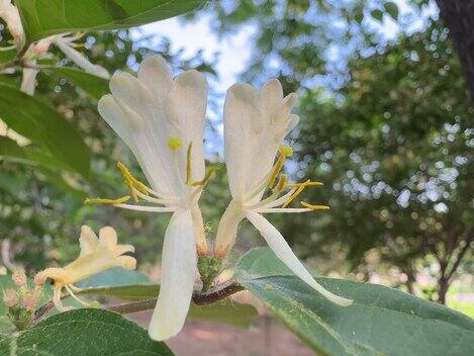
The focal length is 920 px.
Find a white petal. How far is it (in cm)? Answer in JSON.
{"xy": [175, 277], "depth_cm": 9.7}
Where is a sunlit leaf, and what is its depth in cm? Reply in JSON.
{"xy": [30, 120], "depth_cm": 15.4}
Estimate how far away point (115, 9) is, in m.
0.117
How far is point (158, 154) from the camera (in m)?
0.108
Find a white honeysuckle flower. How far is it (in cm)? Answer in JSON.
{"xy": [166, 171], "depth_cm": 10.8}
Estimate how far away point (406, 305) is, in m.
0.097
